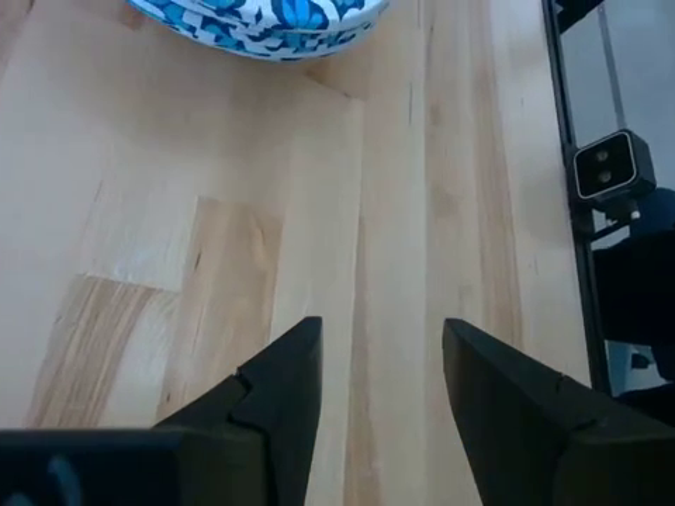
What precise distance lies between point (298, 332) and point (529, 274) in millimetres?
259

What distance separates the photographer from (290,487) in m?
0.072

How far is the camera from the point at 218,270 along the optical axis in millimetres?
212

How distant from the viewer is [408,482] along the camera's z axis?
22.6 centimetres

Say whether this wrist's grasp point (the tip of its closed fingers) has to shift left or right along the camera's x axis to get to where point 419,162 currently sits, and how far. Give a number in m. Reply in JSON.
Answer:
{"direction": "right", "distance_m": 0.042}

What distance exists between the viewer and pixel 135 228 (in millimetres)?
200

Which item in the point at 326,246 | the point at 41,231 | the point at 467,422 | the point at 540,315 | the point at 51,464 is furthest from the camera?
the point at 540,315

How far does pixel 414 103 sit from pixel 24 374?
0.862 feet

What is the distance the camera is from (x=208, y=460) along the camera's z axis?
0.040m

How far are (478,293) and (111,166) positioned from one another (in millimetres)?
216

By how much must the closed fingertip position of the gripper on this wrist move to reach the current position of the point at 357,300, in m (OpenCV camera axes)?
(0.000, 0.005, 0.134)

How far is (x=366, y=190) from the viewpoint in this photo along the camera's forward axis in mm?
267

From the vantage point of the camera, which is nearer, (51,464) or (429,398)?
(51,464)

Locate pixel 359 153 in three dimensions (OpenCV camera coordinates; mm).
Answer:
(13, -59, 272)

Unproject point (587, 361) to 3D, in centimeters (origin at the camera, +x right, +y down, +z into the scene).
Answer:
(17.6, 7.7, 31.5)

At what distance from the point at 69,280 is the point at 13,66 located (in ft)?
0.319

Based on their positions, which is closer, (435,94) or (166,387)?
(166,387)

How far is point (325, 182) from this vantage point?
0.836 ft

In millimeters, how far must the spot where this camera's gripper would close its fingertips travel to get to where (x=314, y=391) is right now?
25

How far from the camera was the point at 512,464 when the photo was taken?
0.071 meters

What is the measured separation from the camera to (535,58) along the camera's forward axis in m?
0.400

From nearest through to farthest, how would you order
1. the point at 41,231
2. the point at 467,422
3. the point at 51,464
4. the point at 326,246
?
the point at 51,464 < the point at 467,422 < the point at 41,231 < the point at 326,246

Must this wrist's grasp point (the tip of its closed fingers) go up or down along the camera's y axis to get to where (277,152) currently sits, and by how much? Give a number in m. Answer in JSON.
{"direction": "up", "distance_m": 0.074}

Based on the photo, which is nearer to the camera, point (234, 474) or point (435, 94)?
point (234, 474)

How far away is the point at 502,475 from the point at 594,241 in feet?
1.066

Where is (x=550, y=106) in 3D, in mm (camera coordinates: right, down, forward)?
(183, -126, 387)
